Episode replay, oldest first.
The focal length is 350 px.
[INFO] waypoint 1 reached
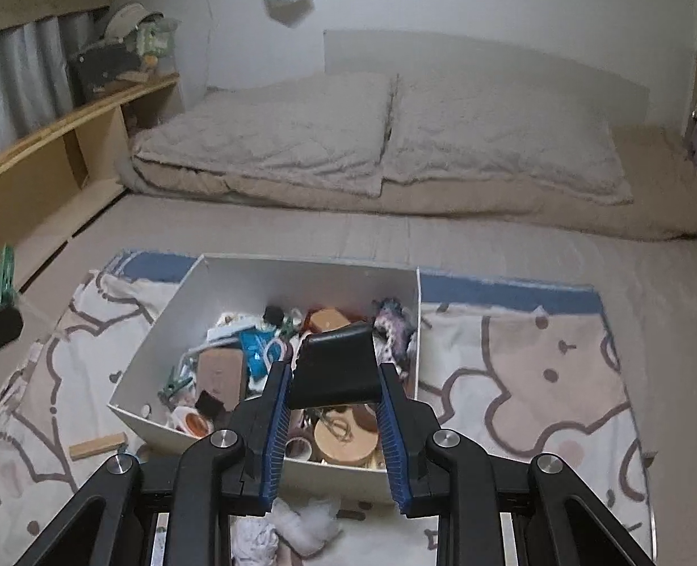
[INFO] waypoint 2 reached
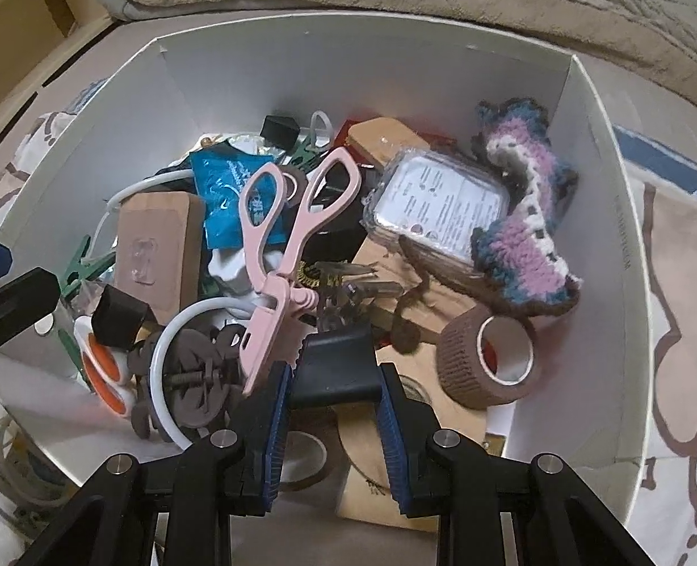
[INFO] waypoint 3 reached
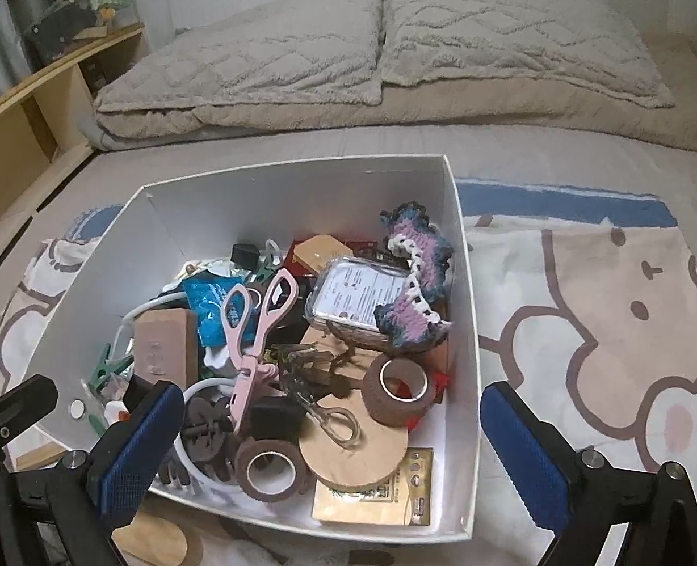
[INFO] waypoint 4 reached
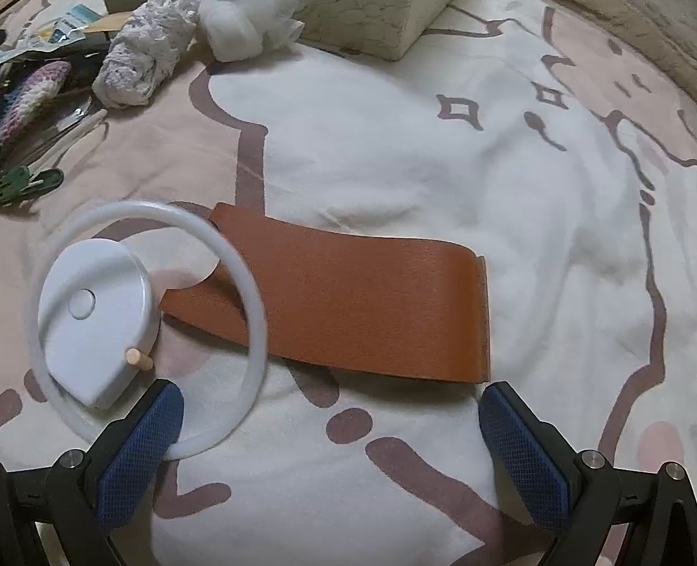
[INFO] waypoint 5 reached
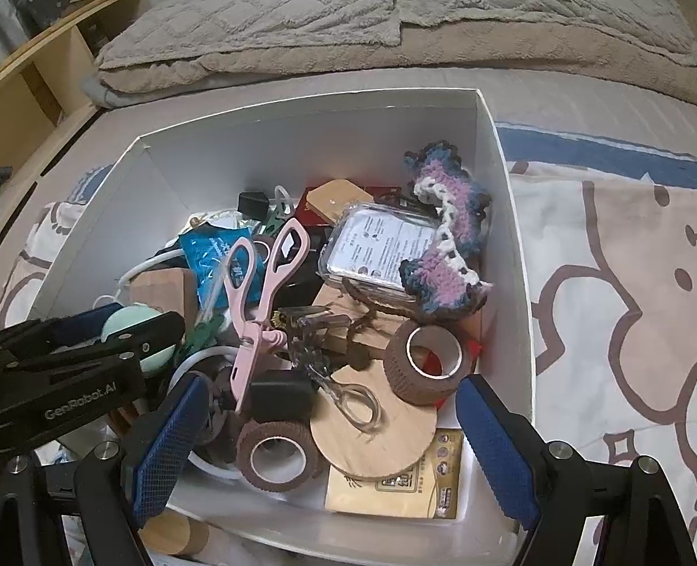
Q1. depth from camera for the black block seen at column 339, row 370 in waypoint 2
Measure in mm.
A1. Looks like 109 millimeters.

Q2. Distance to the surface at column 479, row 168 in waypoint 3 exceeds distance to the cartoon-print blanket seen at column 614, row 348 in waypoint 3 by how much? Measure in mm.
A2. I'd say 230 millimeters.

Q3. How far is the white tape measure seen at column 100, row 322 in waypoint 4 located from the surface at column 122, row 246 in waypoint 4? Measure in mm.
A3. The distance is about 28 millimeters.

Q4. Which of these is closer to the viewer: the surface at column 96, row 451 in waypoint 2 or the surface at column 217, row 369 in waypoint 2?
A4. The surface at column 96, row 451 in waypoint 2, by the look of it.

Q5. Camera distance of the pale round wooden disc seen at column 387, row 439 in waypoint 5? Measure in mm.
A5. That's 163 millimeters.

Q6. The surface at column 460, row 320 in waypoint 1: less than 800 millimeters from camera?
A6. Yes.

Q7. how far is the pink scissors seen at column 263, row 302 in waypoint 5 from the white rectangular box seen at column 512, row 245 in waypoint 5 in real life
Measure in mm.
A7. That's roughly 140 millimeters.

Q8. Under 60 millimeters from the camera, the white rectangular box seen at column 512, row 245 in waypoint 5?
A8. No.

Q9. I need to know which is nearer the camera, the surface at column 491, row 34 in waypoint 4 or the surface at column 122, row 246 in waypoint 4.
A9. The surface at column 122, row 246 in waypoint 4, I think.

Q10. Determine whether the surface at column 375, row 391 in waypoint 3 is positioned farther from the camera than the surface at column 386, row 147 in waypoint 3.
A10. No.

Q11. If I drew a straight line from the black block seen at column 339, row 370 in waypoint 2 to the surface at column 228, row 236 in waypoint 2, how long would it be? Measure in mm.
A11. Looks like 106 millimeters.

